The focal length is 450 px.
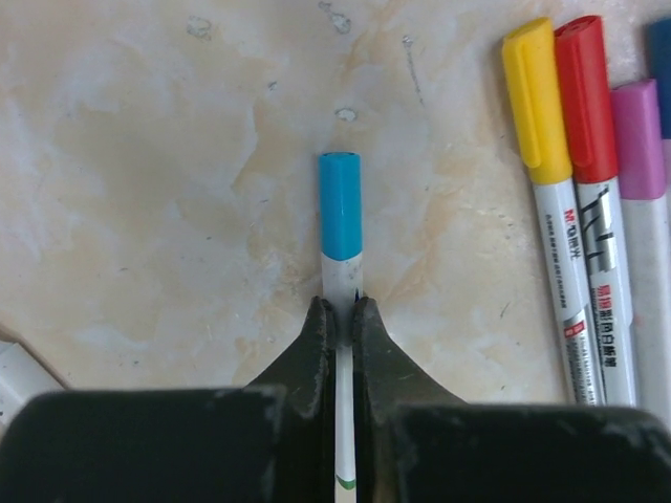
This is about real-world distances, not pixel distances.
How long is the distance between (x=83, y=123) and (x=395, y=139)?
95mm

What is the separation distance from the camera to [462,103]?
0.13 meters

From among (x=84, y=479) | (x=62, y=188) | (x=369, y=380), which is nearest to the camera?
(x=84, y=479)

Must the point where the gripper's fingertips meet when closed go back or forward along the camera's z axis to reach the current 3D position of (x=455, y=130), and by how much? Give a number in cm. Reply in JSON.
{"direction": "back", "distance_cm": 2.0}

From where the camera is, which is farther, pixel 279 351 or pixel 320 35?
pixel 279 351

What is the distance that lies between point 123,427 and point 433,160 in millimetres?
116

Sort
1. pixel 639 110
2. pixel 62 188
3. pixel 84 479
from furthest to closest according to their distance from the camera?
pixel 62 188 > pixel 639 110 > pixel 84 479

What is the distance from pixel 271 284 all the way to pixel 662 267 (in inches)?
4.64

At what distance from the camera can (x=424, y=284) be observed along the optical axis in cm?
14.7

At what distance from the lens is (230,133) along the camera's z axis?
0.14 m

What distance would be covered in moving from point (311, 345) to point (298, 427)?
5.9 centimetres

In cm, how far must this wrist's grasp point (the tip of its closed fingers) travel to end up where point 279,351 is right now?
3.1

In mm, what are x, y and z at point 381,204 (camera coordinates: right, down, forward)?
(14, -14, 139)

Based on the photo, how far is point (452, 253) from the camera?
0.14 meters

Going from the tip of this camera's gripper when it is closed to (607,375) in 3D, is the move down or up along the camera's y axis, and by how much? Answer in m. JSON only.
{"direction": "down", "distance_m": 0.021}

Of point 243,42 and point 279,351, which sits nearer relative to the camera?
point 243,42

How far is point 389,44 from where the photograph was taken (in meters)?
0.12

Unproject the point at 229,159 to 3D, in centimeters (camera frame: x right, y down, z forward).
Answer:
(-3.2, -2.8, 13.9)

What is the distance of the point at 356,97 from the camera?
12.9 centimetres

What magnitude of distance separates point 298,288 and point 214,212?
0.04m

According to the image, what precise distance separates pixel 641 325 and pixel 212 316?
13.8cm

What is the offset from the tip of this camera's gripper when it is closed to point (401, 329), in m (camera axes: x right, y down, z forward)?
(0.018, 0.007, 0.004)

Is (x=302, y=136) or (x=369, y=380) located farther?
(x=302, y=136)

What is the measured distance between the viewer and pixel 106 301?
0.529ft

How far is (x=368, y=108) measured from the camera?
0.424 ft

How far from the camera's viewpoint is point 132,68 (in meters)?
0.13

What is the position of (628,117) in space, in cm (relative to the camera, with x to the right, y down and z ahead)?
(7.6, -3.5, 11.5)
